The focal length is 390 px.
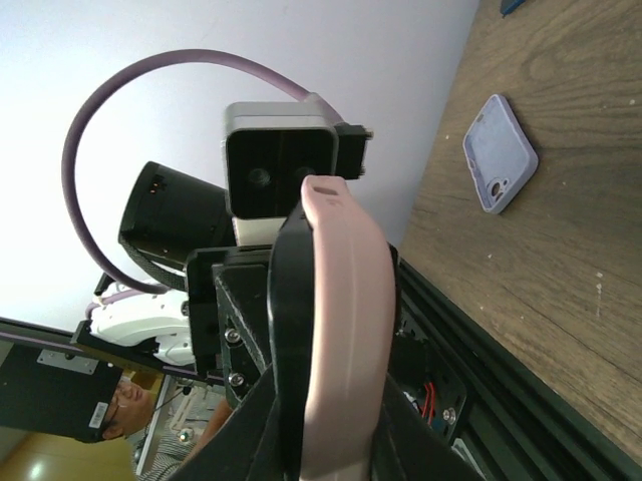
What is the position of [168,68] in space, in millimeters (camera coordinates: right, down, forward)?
(-250, -285, 643)

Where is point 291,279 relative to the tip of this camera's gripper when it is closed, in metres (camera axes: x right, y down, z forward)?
(-0.007, -0.027, -0.021)

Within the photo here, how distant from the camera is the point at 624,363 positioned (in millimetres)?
239

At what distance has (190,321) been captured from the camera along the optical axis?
0.574 ft

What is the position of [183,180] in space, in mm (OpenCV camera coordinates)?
(-84, -37, 240)

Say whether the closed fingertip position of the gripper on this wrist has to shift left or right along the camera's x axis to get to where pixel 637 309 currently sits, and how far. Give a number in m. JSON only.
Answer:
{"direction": "right", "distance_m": 0.196}

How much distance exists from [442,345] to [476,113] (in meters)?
0.309

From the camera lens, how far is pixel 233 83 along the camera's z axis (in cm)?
66.0

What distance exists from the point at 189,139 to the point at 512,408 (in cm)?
61.2

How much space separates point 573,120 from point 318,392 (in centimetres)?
37.5

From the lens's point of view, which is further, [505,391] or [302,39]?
[302,39]

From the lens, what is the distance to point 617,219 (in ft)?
0.883

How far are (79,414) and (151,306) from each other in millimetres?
645

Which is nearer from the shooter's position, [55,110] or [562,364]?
[562,364]

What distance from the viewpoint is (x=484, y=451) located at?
34.0cm

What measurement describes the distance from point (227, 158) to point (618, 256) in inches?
10.56

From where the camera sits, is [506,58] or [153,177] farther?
[506,58]

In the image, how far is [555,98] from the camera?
0.370 meters

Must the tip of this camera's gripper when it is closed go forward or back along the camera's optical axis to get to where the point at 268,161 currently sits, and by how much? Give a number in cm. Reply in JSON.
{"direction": "forward", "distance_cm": 5.1}

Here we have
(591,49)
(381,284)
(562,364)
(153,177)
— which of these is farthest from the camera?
(591,49)

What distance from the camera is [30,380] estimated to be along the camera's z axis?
816 mm

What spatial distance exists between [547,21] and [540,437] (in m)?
0.409

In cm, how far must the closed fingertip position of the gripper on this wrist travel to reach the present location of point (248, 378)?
7.9

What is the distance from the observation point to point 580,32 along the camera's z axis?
1.175 ft

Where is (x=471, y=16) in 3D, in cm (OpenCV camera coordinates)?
(26.6, -39.1, 67.5)

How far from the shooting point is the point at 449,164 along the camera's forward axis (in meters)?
0.569

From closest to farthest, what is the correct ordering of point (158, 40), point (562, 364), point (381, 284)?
point (381, 284), point (562, 364), point (158, 40)
